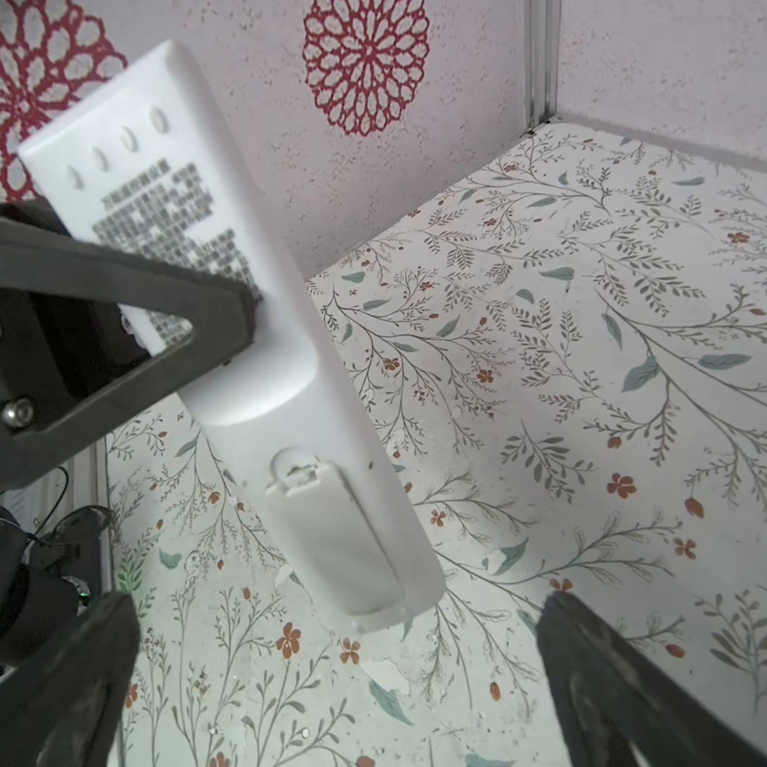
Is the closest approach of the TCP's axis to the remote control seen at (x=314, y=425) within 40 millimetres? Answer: yes
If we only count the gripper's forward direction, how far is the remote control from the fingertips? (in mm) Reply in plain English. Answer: Still 45 millimetres.
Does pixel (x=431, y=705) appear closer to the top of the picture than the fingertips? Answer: No.
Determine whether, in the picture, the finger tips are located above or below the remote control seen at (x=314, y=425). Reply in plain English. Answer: In the picture, the finger tips are below the remote control seen at (x=314, y=425).
